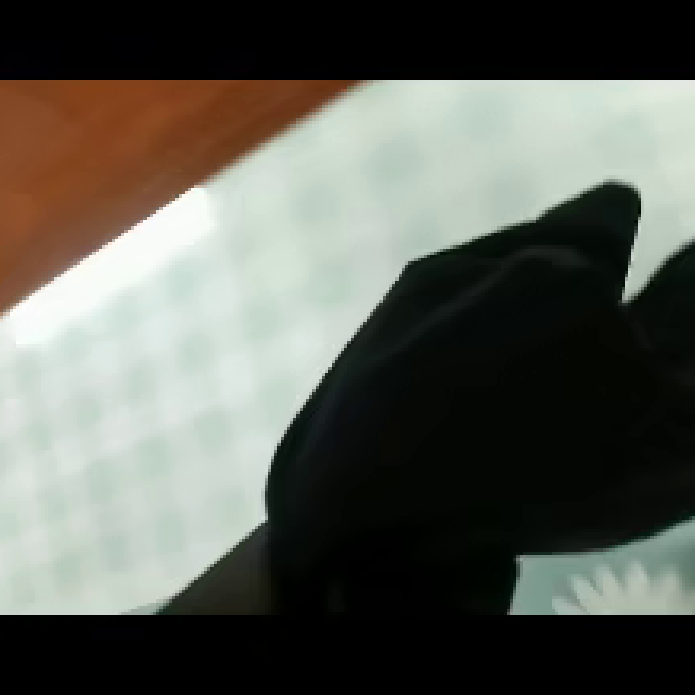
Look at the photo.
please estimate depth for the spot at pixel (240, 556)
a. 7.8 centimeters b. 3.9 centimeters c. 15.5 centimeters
c. 15.5 centimeters

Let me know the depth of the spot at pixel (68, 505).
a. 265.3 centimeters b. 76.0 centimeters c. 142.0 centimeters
b. 76.0 centimeters

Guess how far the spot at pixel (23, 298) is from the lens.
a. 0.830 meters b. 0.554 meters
a. 0.830 meters

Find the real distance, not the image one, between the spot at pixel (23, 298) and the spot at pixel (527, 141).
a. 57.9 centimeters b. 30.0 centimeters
a. 57.9 centimeters

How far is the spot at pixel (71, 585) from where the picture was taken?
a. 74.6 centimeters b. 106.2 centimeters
a. 74.6 centimeters

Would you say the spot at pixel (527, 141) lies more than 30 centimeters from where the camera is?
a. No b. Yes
b. Yes

